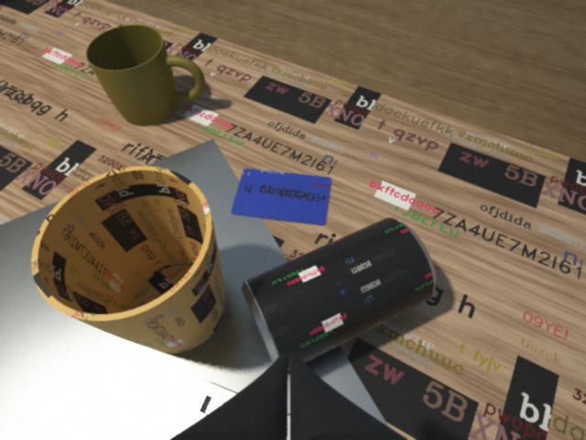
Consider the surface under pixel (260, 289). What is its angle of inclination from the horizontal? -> Roughly 23 degrees.
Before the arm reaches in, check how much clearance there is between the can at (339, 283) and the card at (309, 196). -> Roughly 4.4 centimeters.
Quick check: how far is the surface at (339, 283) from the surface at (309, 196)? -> Roughly 13.2 centimeters.
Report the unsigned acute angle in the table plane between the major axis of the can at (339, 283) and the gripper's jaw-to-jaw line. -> Roughly 26 degrees.
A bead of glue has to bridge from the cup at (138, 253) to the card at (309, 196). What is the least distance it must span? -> Roughly 5.6 centimeters.
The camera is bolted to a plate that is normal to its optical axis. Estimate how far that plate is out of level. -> Roughly 32 degrees.
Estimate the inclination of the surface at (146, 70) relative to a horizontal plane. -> Roughly 90 degrees.
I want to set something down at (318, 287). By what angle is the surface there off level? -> Roughly 6 degrees.
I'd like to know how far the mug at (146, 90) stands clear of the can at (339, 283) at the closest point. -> Roughly 21.8 centimeters.
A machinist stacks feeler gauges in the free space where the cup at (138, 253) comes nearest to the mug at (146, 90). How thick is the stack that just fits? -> Roughly 15.9 centimeters.
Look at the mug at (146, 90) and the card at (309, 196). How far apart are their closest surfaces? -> Roughly 9.6 centimeters.
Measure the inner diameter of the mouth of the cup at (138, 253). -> Roughly 9.0 centimeters.
